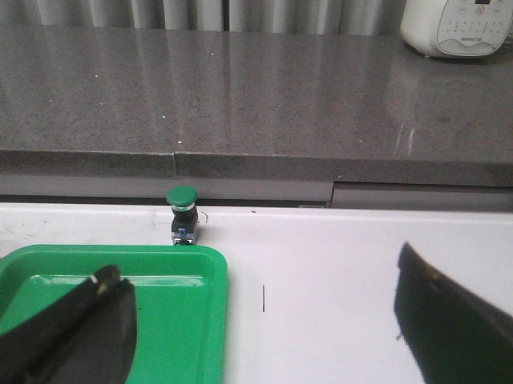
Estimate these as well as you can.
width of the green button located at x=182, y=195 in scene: 3.5cm
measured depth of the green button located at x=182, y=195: 48.8cm
